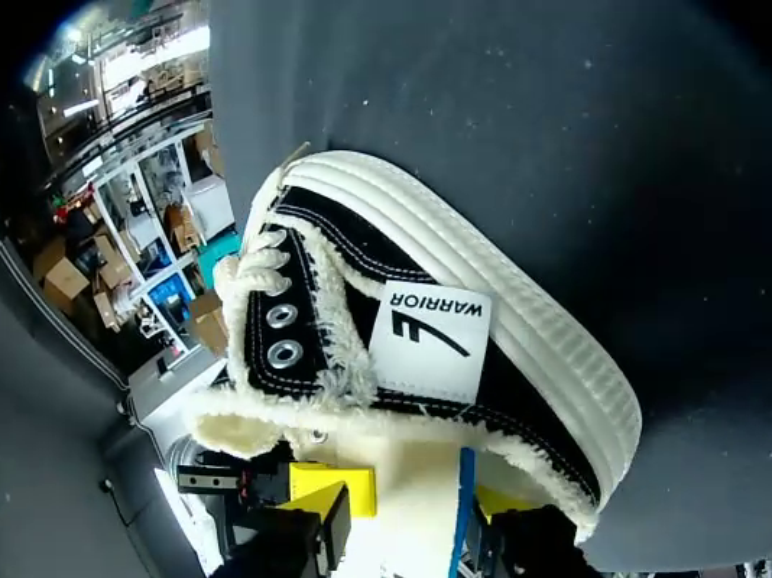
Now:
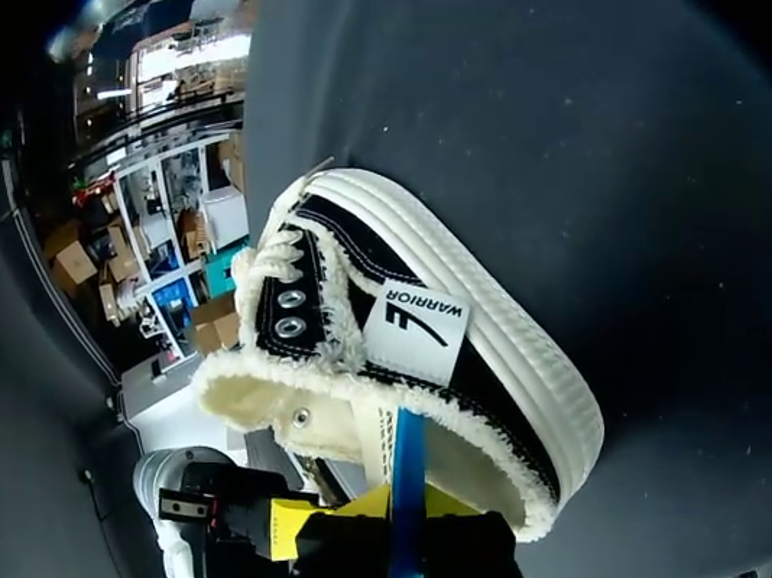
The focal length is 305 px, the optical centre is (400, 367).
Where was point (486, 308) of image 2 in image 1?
[508, 299]
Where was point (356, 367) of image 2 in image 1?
[367, 399]
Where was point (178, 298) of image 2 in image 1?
[175, 293]
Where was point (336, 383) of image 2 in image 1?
[346, 422]
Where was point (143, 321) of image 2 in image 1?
[143, 322]
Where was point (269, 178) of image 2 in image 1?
[246, 170]
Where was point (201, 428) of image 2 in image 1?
hidden
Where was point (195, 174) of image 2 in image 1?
[175, 169]
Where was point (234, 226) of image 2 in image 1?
[221, 214]
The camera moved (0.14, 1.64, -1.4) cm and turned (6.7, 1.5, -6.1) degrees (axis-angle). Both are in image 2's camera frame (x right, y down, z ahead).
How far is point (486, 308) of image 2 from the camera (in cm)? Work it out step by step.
In image 1: (508, 299)
Lens distortion: small
With the camera's turn undone = (508, 299) rotated by (-6.7, -1.5, 6.1) degrees = (502, 347)
Disparity in y = 347 − 308 = 39 px
Pixels from centre = 347 − 367 = -20 px
Depth = (focal length × move down − pixels from centre × move ahead) / disparity = (305 × 1.64 − (-20) × (-1.4)) / 39 = (500.2 − 28) / 39 = 472.2 / 39 = 12.1 cm
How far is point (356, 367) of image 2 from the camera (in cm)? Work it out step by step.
In image 1: (367, 399)
Lens distortion: small
With the camera's turn undone = (367, 399) rotated by (-6.7, -1.5, 6.1) degrees = (353, 432)
Disparity in y = 432 − 367 = 65 px
Pixels from centre = 432 − 367 = 65 px
Depth = (focal length × move down − pixels from centre × move ahead) / disparity = (305 × 1.64 − 65 × (-1.4)) / 65 = (500.2 − (-91)) / 65 = 591.2 / 65 = 9.1 cm
